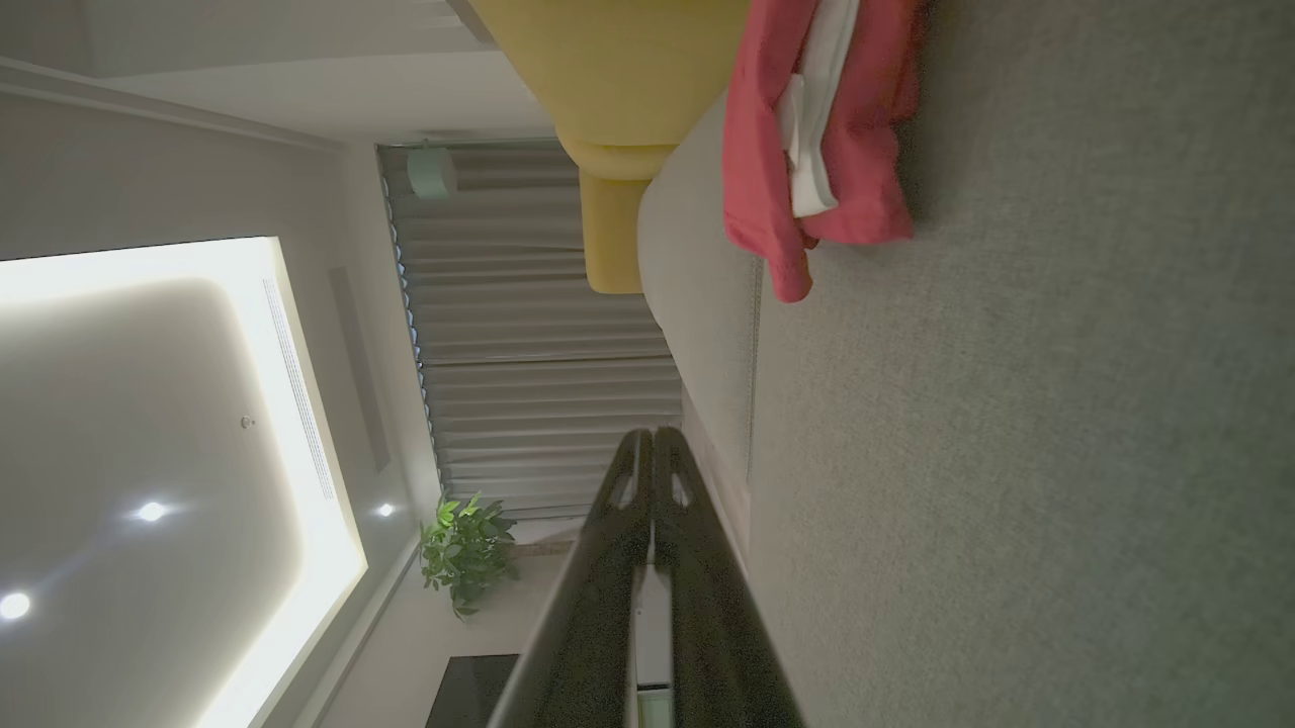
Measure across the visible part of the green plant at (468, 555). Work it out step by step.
Real size ≈ 75.2 cm
Edge pixels: (463, 502), (474, 613)
Size in pixels = √((474 - 463)² + (613 - 502)²) = 112 px
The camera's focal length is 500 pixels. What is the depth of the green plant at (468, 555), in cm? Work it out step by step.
Depth = focal length × real size / size in pixels = 500 × 75.2 / 112 = 335.7 cm
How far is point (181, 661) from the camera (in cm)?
219.3
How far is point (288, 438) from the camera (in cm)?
293.3
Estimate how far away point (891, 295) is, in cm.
19.6
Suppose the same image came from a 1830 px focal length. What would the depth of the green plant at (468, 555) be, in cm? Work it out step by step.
Depth = focal length × real size / size in pixels = 1830 × 75.2 / 112 = 1228.7 cm
